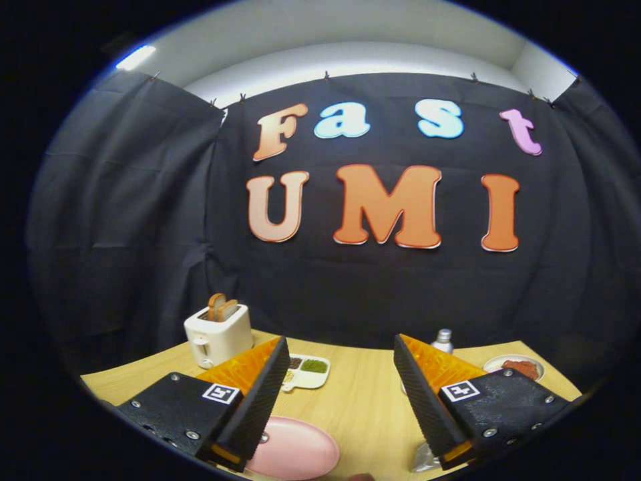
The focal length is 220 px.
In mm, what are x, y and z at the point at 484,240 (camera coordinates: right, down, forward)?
(531, -5, 570)

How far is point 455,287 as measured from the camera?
0.611m

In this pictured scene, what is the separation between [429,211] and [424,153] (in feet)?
0.784

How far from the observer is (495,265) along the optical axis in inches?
21.72

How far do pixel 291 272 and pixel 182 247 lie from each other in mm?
575

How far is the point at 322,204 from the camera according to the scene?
796mm

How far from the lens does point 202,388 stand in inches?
2.46

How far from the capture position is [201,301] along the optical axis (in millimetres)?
939

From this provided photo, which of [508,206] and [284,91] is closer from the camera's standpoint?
[508,206]

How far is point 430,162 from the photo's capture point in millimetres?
638

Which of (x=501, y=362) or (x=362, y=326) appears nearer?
(x=501, y=362)

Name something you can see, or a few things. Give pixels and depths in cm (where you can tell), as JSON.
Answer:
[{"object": "toaster", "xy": [218, 334], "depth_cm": 42.1}, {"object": "pink plate", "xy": [300, 454]}]

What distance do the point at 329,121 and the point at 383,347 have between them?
105.1 cm

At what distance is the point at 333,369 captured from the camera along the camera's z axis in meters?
0.514

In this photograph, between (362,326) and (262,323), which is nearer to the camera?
(362,326)

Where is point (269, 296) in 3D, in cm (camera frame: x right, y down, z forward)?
(-22.7, 27.9, 90.9)

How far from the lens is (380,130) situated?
704mm

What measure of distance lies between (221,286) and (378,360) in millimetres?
835
